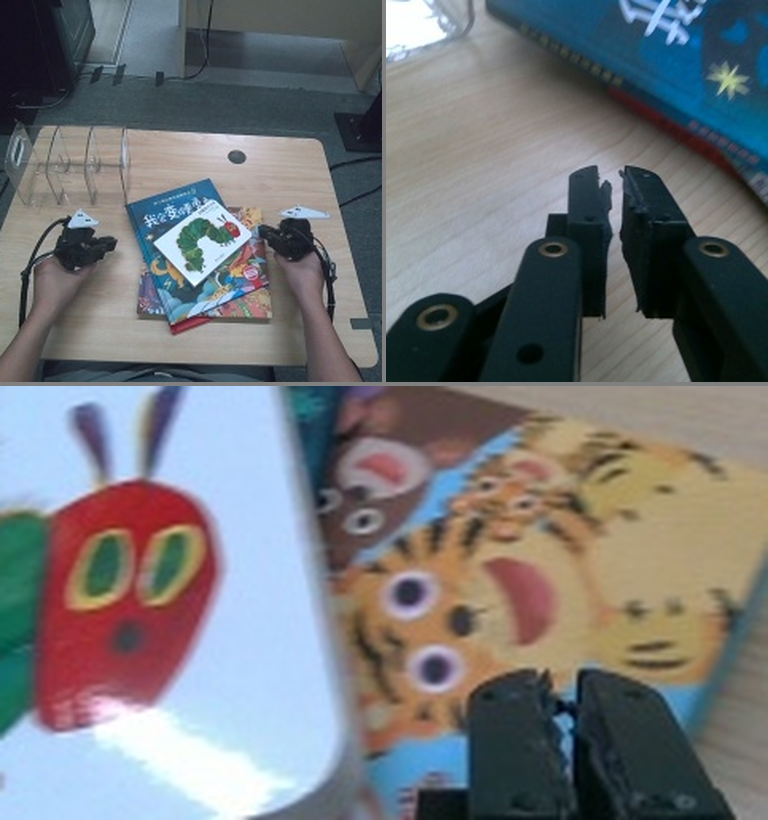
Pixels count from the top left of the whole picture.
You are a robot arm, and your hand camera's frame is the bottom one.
depth of the tiger-covered book seen at (542, 571): 137 mm.
direct distance the surface at (559, 452)–the tiger-covered book seen at (542, 571): 26 mm.
the surface at (169, 503) to the surface at (29, 809) straight line: 54 mm.
depth to the surface at (41, 753): 123 mm.
